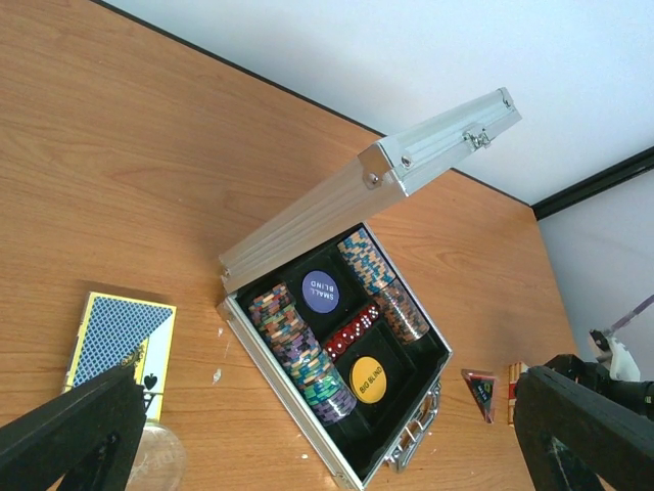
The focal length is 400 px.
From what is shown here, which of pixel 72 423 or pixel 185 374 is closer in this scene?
pixel 72 423

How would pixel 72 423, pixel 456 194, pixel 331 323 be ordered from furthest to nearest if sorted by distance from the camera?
pixel 456 194, pixel 331 323, pixel 72 423

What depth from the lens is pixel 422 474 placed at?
424mm

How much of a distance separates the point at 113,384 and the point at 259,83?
1.661ft

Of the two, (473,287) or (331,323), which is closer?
(331,323)

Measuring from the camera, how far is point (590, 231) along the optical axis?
81.0 centimetres

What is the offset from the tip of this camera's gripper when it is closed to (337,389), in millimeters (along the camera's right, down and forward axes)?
(11, 91, 259)

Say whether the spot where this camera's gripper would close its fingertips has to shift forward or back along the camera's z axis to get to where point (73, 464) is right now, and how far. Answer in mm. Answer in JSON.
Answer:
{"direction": "back", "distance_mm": 24}

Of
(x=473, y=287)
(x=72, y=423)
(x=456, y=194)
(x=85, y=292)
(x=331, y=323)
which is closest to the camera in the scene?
(x=72, y=423)

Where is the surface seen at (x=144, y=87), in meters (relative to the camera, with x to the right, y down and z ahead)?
(-0.191, -0.169, 0.422)

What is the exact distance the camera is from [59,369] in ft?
0.930

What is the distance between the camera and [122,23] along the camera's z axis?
17.23 inches

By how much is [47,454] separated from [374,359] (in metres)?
0.397

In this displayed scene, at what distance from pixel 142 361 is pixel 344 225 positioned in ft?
0.625

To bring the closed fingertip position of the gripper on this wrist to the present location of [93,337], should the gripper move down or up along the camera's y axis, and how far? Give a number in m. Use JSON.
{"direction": "down", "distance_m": 0.030}

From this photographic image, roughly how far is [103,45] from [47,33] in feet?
0.158

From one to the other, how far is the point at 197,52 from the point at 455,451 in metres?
0.566

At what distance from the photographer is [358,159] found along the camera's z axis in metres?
0.202

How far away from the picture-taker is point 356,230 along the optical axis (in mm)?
455

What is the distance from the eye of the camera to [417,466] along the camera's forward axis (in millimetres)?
425

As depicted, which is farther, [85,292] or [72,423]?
[85,292]

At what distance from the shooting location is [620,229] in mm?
763

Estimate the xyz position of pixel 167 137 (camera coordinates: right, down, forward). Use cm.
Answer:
(-16.3, -11.3, 41.3)

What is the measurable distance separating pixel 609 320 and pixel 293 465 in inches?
27.21

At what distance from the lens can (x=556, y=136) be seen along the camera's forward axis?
0.688 meters

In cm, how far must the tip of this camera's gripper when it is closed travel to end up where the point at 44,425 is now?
5.6

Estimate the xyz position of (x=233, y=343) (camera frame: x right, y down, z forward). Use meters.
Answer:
(-0.083, 0.088, 0.366)
